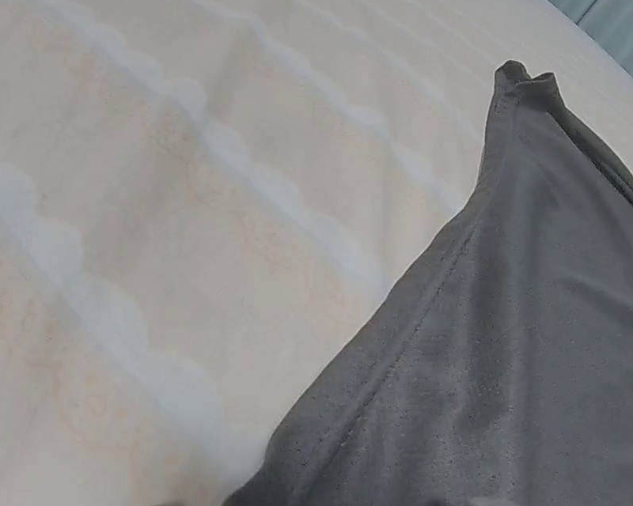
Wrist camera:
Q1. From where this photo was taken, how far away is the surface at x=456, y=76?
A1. 0.283 m

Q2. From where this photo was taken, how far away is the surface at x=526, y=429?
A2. 0.119 m

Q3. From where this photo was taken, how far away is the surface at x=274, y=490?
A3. 0.091 m

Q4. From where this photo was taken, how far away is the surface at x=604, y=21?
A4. 1.117 m

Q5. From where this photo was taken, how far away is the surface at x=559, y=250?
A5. 0.189 m

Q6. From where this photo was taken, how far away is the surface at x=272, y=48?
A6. 0.209 m

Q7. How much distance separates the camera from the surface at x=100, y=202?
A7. 0.122 m

